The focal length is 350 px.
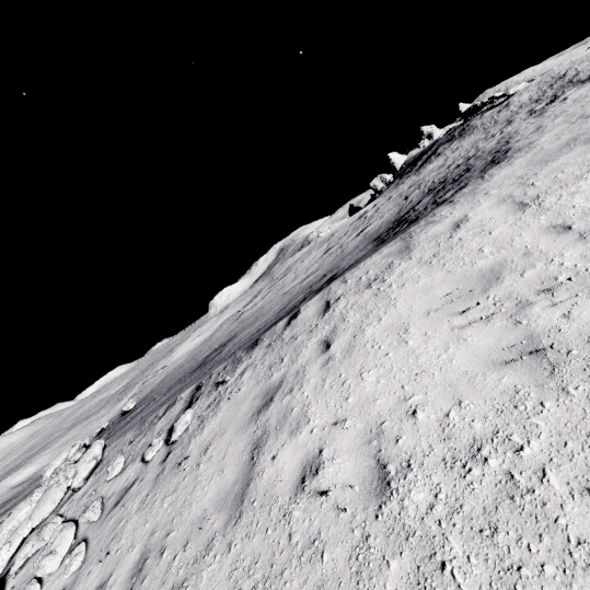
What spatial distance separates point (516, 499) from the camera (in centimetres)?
289

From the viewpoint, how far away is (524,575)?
2.47 metres

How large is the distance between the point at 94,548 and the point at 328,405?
17.6ft

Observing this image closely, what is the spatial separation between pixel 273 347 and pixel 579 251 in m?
5.48

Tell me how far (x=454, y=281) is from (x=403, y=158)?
193ft

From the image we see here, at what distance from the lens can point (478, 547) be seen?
2740mm

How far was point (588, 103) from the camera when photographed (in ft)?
39.3

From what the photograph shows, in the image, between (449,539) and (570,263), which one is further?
(570,263)

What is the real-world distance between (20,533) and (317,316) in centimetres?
911

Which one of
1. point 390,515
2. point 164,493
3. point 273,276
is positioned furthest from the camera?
point 273,276

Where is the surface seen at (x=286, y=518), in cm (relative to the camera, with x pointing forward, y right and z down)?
(400, -11, 264)

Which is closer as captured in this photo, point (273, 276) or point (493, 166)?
point (493, 166)

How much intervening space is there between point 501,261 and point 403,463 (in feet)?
12.3

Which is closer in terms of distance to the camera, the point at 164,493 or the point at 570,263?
the point at 570,263

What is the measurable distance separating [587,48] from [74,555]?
7740 cm

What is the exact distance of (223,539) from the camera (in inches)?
171

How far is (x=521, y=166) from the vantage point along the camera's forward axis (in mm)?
8957

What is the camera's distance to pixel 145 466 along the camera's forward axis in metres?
7.38

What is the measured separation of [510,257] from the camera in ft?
18.6

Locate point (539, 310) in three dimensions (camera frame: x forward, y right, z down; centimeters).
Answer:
(449, 303, 21)

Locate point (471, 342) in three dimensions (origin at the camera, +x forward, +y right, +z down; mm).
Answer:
(4606, 2270, 628)

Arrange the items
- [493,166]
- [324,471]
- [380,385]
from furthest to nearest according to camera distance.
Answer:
[493,166] → [380,385] → [324,471]

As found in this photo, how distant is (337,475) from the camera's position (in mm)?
4026
